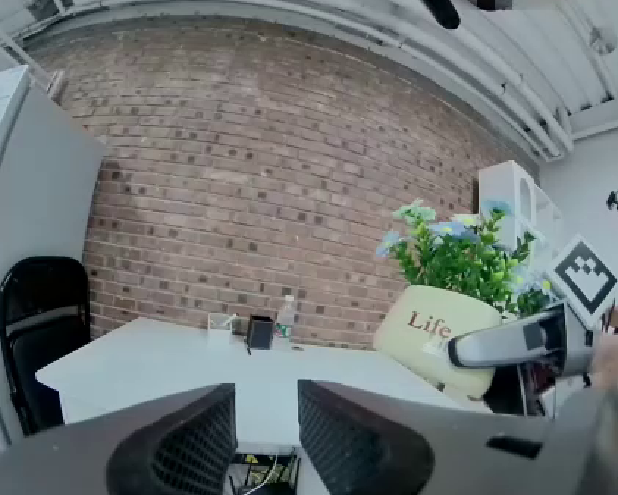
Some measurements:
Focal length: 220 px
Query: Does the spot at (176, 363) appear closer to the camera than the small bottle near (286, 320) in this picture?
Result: yes
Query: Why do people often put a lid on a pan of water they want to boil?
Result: The lid keeps heat in, so the water boils faster.
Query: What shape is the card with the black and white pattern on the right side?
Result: Square, tilted like a diamond
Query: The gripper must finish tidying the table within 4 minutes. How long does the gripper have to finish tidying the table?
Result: It has 4 minutes.
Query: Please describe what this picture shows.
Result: A gripper points toward a white table in front of a brick wall, with a clear bottle and small containers on the table, a cream pot of flowers on the right and a black chair on the left.
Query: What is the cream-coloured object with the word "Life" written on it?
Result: It is a pot holding leafy plants with flowers.
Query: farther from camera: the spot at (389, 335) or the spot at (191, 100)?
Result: the spot at (191, 100)
